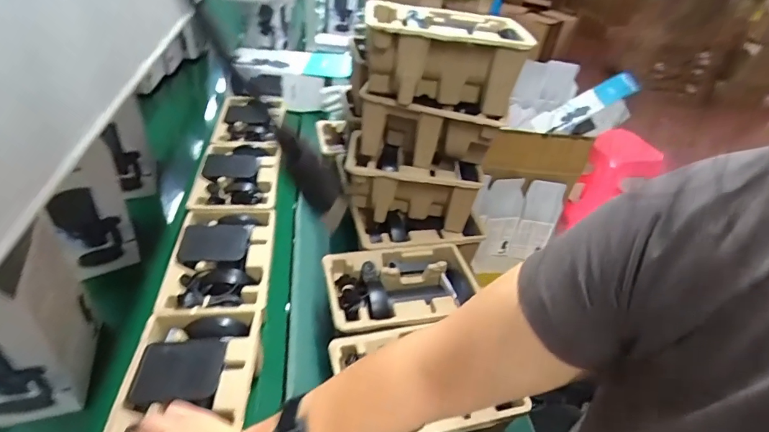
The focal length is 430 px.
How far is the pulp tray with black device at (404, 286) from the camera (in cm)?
66.2
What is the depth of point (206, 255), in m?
0.65
